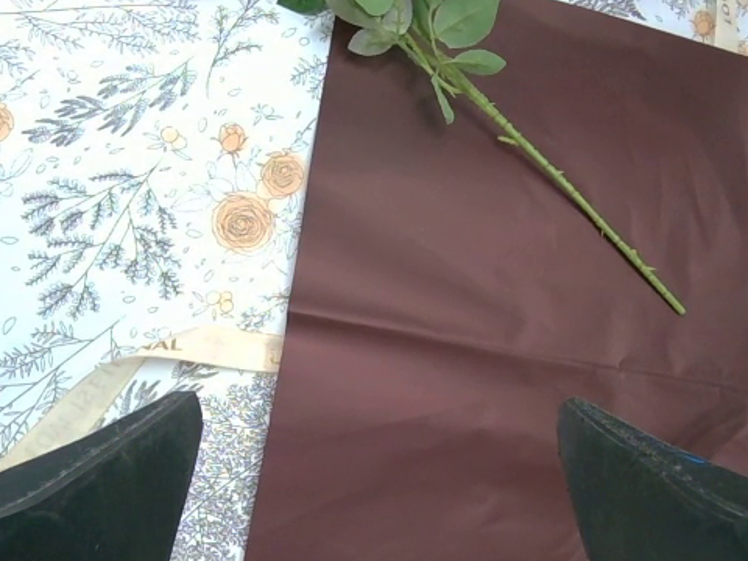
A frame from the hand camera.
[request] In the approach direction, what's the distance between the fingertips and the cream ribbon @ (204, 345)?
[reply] 15 cm along the approach axis.
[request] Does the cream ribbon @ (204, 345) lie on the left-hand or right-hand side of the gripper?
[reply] The answer is left.
